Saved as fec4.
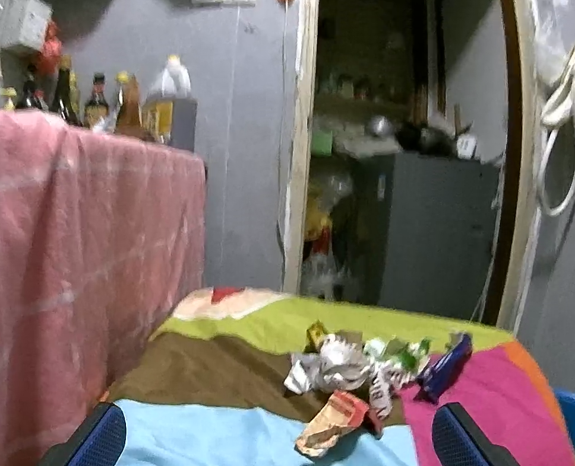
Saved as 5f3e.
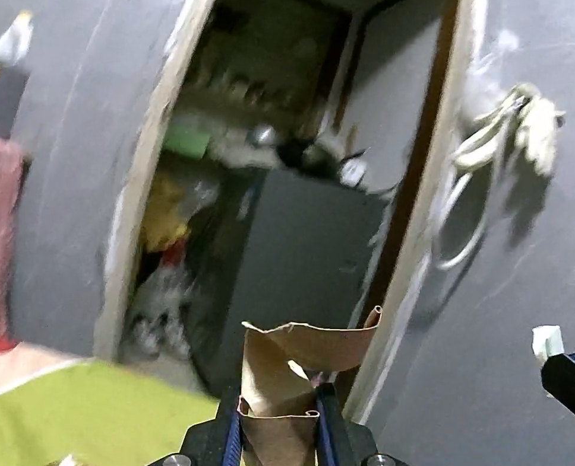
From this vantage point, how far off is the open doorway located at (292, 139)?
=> 141.1cm.
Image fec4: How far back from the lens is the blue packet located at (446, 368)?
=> 31.4cm.
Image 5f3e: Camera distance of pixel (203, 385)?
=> 124.4cm.
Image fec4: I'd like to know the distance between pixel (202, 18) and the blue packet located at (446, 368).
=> 95.3cm.
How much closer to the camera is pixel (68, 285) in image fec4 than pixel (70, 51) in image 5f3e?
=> 31.3cm.
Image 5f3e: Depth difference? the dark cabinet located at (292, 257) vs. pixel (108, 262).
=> 52.9cm.
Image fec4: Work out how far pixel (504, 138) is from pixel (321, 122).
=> 109.1cm.
